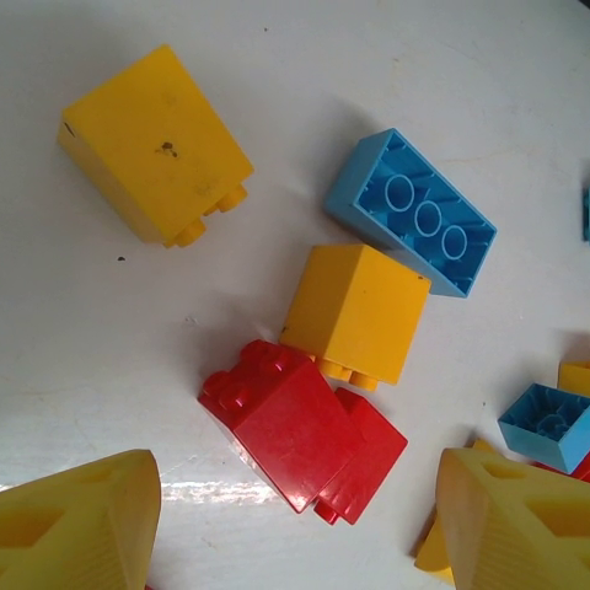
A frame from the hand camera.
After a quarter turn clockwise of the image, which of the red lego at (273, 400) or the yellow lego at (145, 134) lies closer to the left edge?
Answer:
the red lego
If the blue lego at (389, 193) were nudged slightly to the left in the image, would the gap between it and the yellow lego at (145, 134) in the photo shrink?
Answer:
yes
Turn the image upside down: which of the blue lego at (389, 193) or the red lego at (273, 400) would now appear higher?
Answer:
the red lego
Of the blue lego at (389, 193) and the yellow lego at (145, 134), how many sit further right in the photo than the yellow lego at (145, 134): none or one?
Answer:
one
